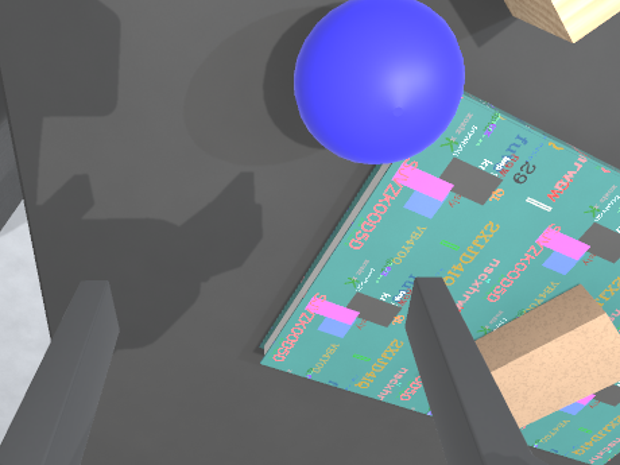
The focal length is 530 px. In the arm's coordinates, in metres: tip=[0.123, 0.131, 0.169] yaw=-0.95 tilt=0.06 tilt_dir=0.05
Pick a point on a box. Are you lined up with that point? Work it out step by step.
Box: at (555, 356)
Where the gripper would land: (250, 105)
Gap right in the picture ≈ 0.140 m
Gap up in the picture ≈ -0.114 m
Picture right, in the arm's axes = (cos(yaw), sin(yaw)) = (cos(-0.95), sin(-0.95)) = (0.582, -0.813)
Picture up, in the arm's axes = (-sin(yaw), cos(yaw)) = (0.813, 0.582)
Move = gap right · picture right + gap up · picture up = 0.140 · (0.582, -0.813) + (-0.114) · (0.813, 0.582) = (-0.011, -0.180) m
New position = tip + move = (0.123, 0.131) + (-0.011, -0.180) = (0.112, -0.049) m
Length of the move = √((-0.011)² + (-0.180)²) = 0.180 m
Lined up (within 0.02 m)? 0.180 ≥ 0.02, so no
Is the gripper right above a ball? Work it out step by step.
Ball: at (379, 78)
Where the gripper would land: (250, 105)
Gap right in the picture ≈ 0.037 m
Gap up in the picture ≈ 0.028 m
Picture right, in the arm's axes = (cos(yaw), sin(yaw)) = (cos(-0.95), sin(-0.95)) = (0.582, -0.813)
Picture up, in the arm's axes = (-sin(yaw), cos(yaw)) = (0.813, 0.582)
Move = gap right · picture right + gap up · picture up = 0.037 · (0.582, -0.813) + 0.028 · (0.813, 0.582) = (0.044, -0.014) m
New position = tip + move = (0.123, 0.131) + (0.044, -0.014) = (0.167, 0.117) m
Length of the move = √(0.044² + (-0.014)²) = 0.046 m
Lined up (within 0.02 m)? 0.046 ≥ 0.02, so no
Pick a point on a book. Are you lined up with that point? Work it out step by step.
Book: at (495, 259)
Where the gripper would land: (250, 105)
Gap right in the picture ≈ 0.112 m
Gap up in the picture ≈ -0.072 m
Picture right, in the arm's axes = (cos(yaw), sin(yaw)) = (cos(-0.95), sin(-0.95)) = (0.582, -0.813)
Picture up, in the arm's axes = (-sin(yaw), cos(yaw)) = (0.813, 0.582)
Move = gap right · picture right + gap up · picture up = 0.112 · (0.582, -0.813) + (-0.072) · (0.813, 0.582) = (0.007, -0.133) m
New position = tip + move = (0.123, 0.131) + (0.007, -0.133) = (0.130, -0.002) m
Length of the move = √(0.007² + (-0.133)²) = 0.133 m
Lined up (within 0.02 m)? 0.133 ≥ 0.02, so no
